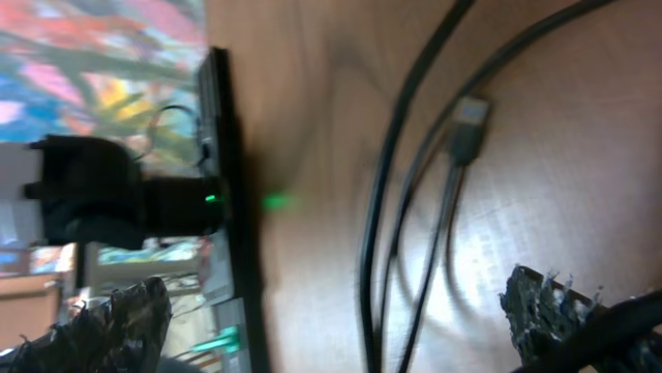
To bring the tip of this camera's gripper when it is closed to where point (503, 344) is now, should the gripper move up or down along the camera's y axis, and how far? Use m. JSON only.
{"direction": "down", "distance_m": 0.040}

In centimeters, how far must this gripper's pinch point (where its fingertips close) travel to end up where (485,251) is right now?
10.5

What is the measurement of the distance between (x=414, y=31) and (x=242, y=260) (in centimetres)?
25.8

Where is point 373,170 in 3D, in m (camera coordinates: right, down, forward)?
(0.031, -0.010, 0.224)

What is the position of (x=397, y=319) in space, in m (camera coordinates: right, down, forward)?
(0.042, 0.081, 0.202)

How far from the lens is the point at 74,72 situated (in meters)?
0.895

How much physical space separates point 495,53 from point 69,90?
1.144m

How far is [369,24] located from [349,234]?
5.88 inches

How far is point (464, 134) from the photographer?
17.3 centimetres

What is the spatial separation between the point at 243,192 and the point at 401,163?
207mm

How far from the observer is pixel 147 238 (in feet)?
1.004

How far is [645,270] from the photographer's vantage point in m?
0.121

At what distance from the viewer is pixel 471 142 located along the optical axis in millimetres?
171

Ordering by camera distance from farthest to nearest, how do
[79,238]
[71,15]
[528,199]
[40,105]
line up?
[40,105] > [71,15] > [79,238] > [528,199]

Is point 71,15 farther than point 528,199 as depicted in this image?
Yes

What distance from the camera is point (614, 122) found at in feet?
0.427

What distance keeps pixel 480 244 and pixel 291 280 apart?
172 millimetres

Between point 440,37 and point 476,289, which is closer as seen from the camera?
point 476,289

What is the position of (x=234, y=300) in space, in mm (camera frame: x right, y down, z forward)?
(-94, 116, 335)

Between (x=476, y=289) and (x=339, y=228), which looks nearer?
(x=476, y=289)

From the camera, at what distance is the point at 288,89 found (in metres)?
0.313

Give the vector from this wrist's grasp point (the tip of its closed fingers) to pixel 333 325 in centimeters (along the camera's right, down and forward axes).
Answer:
(0.4, 6.9, 15.2)

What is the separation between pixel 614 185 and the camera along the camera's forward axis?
12.9 centimetres

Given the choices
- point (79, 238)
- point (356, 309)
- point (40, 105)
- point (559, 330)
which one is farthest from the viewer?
point (40, 105)

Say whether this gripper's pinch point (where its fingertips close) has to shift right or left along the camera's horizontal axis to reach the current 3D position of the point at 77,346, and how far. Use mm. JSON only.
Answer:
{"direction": "left", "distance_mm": 47}

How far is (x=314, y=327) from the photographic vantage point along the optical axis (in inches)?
10.31

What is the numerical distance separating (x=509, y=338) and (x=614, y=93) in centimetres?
11.3
